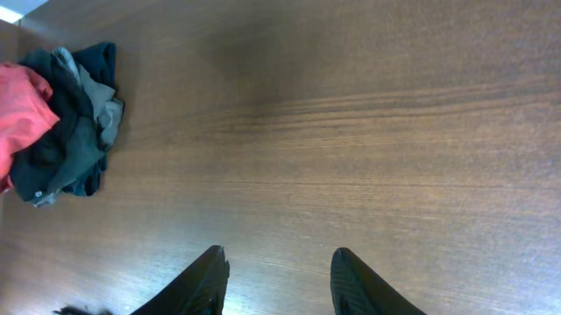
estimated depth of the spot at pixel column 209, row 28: 452 mm.
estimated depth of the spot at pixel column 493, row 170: 259 mm.
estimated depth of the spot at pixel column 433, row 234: 277 mm.
